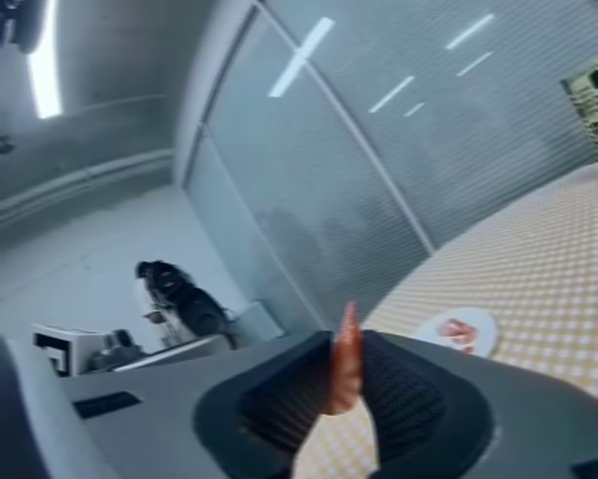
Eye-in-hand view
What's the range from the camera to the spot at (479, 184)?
0.62 m

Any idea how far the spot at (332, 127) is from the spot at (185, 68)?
1.70 m

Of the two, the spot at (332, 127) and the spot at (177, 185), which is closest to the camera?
The spot at (332, 127)

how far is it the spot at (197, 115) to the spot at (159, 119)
0.97 m

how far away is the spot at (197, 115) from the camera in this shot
1.74 m

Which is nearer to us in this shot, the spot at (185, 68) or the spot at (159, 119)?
The spot at (185, 68)

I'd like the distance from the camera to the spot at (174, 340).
2.13 m

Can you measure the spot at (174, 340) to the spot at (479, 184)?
2.75 m

